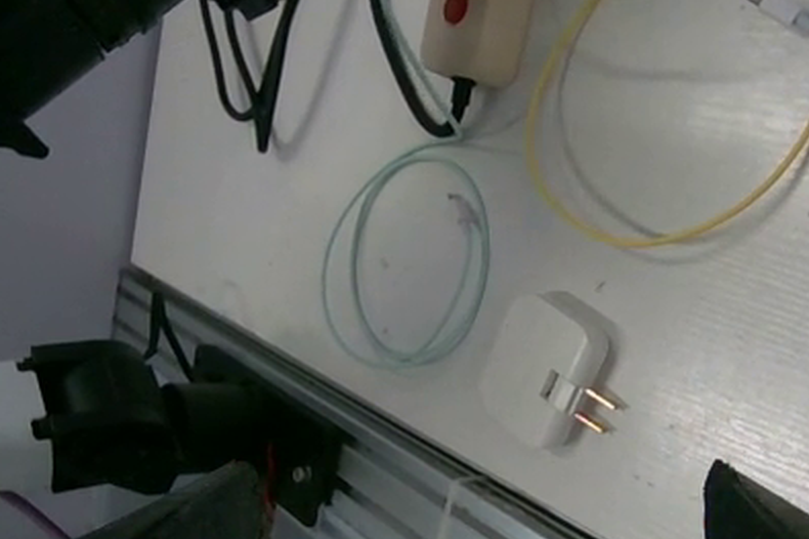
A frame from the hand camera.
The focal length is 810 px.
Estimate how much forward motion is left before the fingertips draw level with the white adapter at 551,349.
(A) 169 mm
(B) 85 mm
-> A
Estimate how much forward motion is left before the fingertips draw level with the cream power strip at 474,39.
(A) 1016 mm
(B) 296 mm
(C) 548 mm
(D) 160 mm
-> B
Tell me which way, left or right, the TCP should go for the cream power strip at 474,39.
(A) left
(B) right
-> A
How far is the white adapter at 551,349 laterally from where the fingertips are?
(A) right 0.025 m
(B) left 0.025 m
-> A
